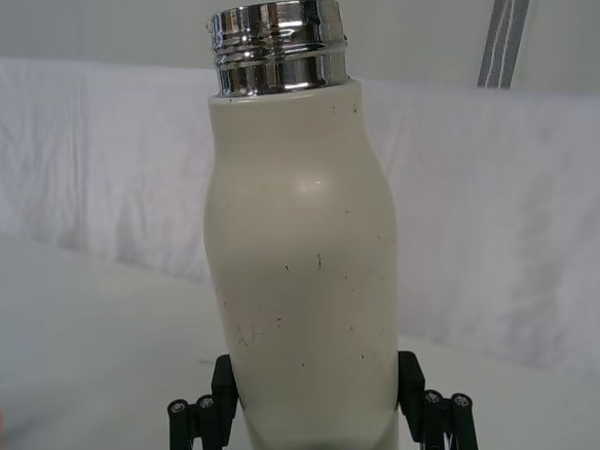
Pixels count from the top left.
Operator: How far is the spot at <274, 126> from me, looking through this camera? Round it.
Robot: 11cm
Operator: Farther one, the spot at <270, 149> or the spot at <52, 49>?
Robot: the spot at <52, 49>
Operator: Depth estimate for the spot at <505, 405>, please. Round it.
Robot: 40cm
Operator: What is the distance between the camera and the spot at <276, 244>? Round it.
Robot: 11cm
